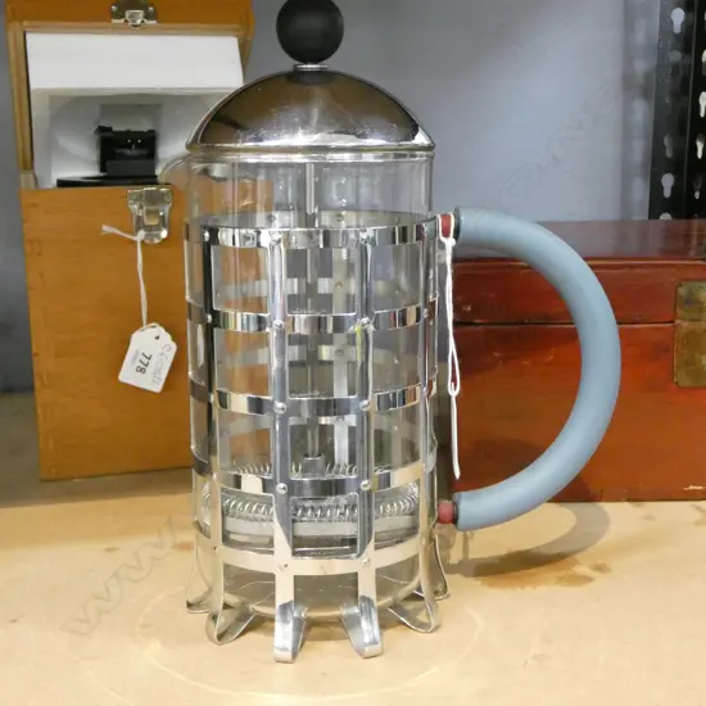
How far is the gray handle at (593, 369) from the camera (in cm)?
50.0
